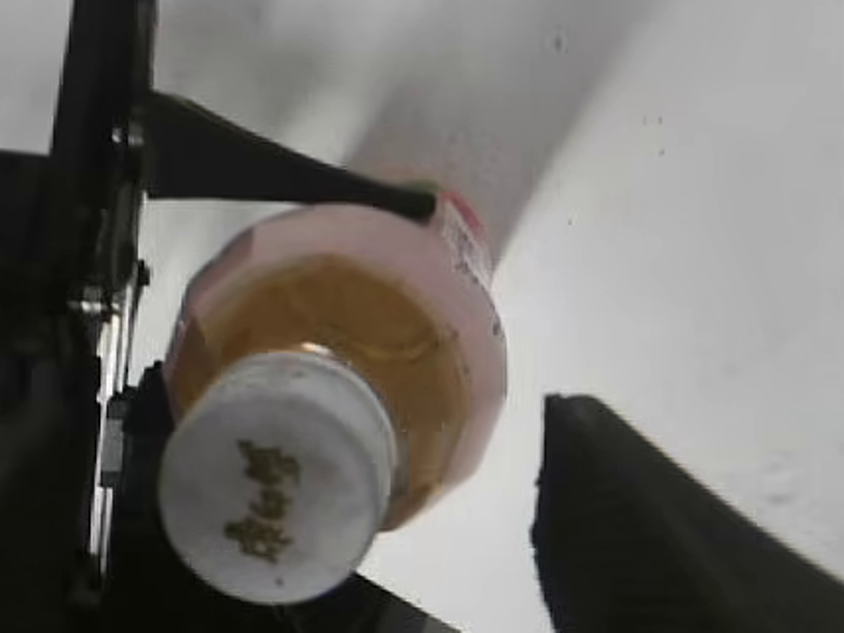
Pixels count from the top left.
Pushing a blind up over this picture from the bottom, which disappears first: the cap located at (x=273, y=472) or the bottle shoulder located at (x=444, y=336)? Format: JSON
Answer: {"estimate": "the cap"}
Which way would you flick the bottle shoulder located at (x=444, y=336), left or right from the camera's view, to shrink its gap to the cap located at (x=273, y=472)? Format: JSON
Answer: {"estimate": "left"}
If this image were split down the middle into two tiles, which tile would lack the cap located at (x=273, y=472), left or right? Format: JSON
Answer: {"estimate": "right"}
